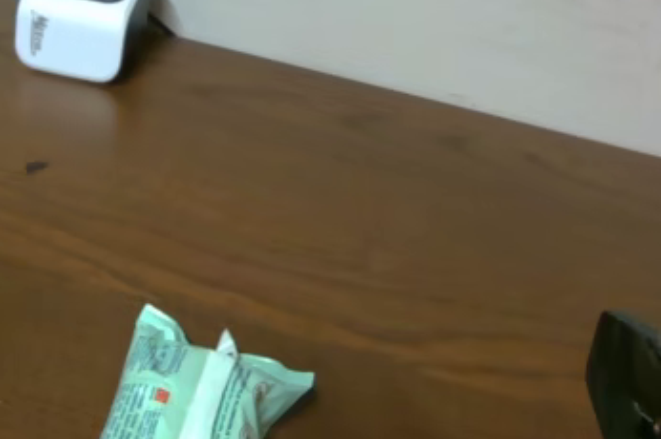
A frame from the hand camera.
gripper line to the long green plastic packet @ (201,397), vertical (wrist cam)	Down 12 cm.
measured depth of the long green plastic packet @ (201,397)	24 cm.
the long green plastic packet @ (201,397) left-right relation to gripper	Left.
